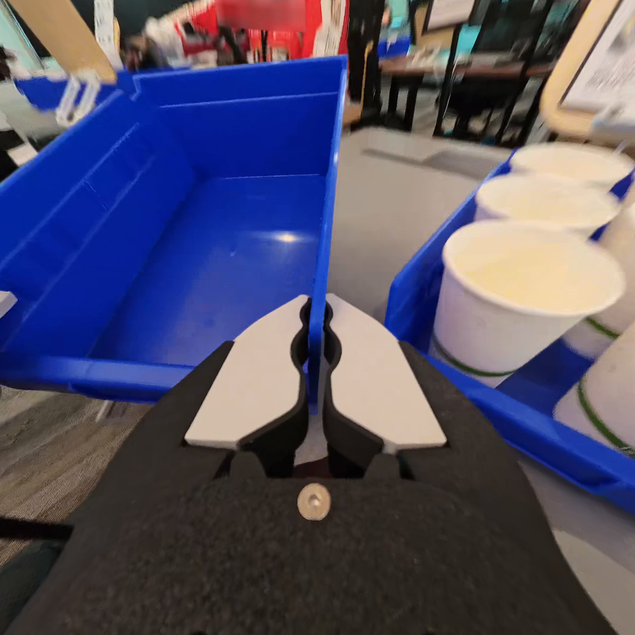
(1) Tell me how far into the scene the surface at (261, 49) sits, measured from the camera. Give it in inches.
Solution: About 37.9 inches.
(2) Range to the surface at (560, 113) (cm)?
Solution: Approximately 30.4 centimeters.
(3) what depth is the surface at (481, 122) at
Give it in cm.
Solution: It's 249.7 centimeters away.
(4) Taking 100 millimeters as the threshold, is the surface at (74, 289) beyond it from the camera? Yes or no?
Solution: Yes
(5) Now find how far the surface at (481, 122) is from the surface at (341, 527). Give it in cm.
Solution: 344.1 centimeters
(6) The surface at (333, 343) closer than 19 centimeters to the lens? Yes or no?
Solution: Yes
